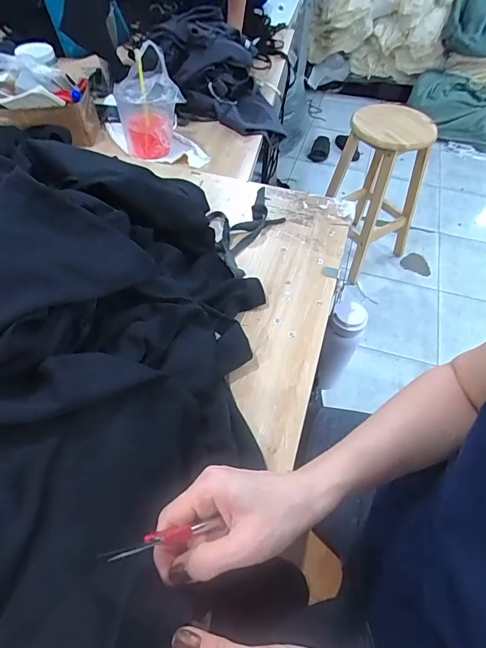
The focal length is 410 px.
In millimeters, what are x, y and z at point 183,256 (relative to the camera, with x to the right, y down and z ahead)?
(-95, -108, 648)

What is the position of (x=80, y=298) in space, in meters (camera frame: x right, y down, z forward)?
(-0.167, -0.026, 0.419)

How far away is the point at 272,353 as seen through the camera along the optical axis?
1.925 feet

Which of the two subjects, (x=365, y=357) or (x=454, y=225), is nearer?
(x=365, y=357)

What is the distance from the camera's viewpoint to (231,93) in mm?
1074

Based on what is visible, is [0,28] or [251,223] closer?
[251,223]

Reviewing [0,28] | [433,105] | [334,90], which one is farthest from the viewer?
[334,90]

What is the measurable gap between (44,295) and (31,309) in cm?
1.9

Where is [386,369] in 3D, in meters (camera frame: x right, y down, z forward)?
(0.518, 0.164, 1.475)

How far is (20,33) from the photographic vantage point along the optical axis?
1242 millimetres

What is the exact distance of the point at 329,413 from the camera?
22.68 inches

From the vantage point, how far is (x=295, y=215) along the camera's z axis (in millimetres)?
768

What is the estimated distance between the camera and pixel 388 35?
210.2 centimetres

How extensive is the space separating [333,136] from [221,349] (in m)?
2.154

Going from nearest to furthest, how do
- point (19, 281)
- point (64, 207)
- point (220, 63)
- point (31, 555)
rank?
point (31, 555)
point (19, 281)
point (64, 207)
point (220, 63)

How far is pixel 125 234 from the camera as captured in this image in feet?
1.687

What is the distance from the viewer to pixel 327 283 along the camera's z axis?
2.208 feet

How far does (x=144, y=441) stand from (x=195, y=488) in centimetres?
13.4

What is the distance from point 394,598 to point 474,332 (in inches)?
57.57

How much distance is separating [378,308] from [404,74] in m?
1.513

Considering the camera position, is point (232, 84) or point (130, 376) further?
point (232, 84)

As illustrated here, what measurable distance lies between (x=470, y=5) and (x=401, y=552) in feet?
8.095

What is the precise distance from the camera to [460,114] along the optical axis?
2126 millimetres
